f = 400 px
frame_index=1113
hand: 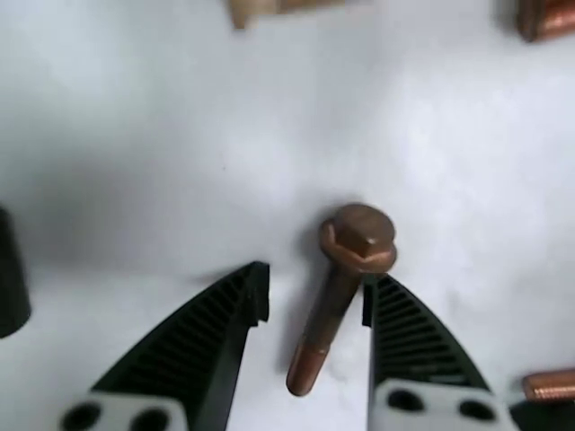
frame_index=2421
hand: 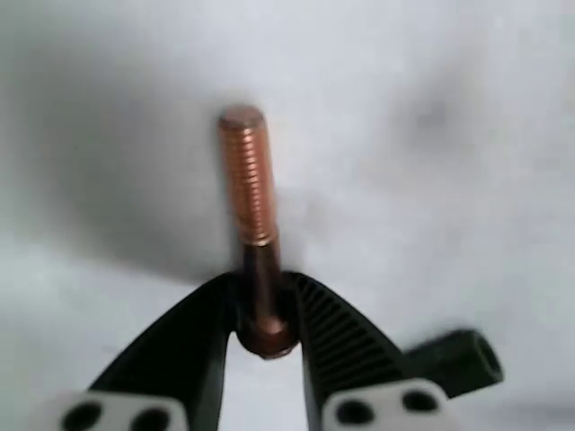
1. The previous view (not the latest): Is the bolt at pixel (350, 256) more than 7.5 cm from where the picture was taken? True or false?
true
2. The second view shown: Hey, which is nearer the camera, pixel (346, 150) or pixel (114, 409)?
Pixel (114, 409) is the nearer one.
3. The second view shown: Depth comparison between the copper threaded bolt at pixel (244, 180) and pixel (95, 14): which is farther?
The copper threaded bolt at pixel (244, 180), by depth.
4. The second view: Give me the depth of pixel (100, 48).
Approximately 7.9 cm.
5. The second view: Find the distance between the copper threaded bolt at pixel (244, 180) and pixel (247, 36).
~3.3 cm
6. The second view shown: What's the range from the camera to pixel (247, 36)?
Around 7.8 cm.
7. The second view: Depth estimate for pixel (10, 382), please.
The camera is 16.5 cm from pixel (10, 382).
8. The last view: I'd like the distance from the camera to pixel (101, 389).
Looks like 8.1 cm.
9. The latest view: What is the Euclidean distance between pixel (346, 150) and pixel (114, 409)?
Just about 7.1 cm.
